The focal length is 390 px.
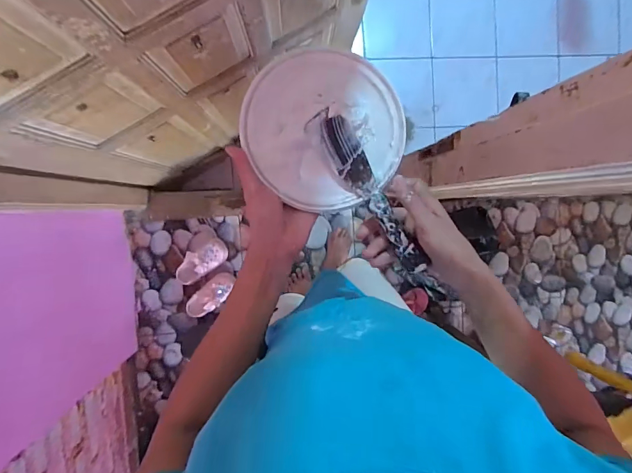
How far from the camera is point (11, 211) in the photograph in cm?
78.8

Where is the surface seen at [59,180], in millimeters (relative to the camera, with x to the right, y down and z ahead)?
(-566, -125, 907)

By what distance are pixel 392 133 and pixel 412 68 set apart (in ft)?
4.29

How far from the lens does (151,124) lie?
0.94 meters

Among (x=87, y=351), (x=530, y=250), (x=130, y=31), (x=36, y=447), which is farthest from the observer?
(x=530, y=250)

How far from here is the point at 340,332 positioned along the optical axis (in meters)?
0.35

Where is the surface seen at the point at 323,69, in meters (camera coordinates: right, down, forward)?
(0.009, -0.176, 0.409)

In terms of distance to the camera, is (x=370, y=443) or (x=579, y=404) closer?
(x=370, y=443)

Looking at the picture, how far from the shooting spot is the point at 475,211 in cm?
106.4

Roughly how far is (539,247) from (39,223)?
1562 mm

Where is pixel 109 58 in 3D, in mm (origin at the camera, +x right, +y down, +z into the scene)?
(-303, -264, 598)

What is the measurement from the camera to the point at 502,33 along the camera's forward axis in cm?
169.3

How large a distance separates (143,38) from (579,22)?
188.8 cm

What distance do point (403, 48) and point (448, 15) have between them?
23.2 cm

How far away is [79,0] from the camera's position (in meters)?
0.47

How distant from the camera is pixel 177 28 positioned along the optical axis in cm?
62.5

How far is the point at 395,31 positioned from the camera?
174.6 centimetres

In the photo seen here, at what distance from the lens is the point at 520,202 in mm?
1422

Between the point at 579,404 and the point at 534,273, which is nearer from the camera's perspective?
the point at 579,404

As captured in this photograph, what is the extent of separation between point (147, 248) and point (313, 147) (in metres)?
1.13

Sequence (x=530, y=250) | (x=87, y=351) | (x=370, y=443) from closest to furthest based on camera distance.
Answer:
(x=370, y=443) < (x=87, y=351) < (x=530, y=250)

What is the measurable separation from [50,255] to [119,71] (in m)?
0.51
